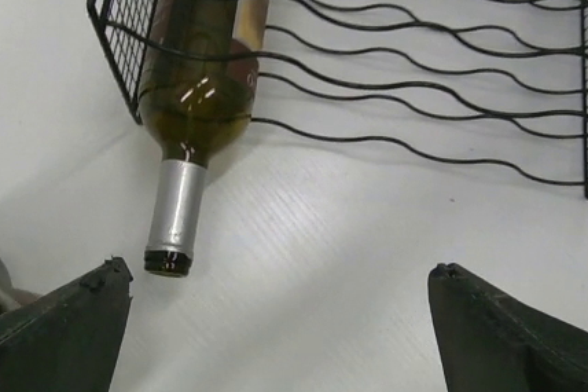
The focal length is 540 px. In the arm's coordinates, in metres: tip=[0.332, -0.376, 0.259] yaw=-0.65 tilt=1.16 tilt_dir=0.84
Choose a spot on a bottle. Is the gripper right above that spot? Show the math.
Bottle: at (195, 102)
Where the gripper would land: (232, 328)
Error right in the picture ≈ -0.031 m
Error up in the picture ≈ 0.131 m
Picture right, in the arm's axes = (cos(yaw), sin(yaw)) = (cos(-0.65), sin(-0.65)) = (0.796, -0.605)
Picture up, in the arm's axes = (-sin(yaw), cos(yaw)) = (0.605, 0.796)
Move = error right * picture right + error up * picture up = -0.031 * (0.796, -0.605) + 0.131 * (0.605, 0.796) = (0.055, 0.123) m
New position = tip + move = (0.332, -0.376) + (0.055, 0.123) = (0.387, -0.253) m
Distance to move = sqrt(0.055^2 + 0.123^2) = 0.135 m
Lined up (within 0.02 m)? 0.135 >= 0.02, so no
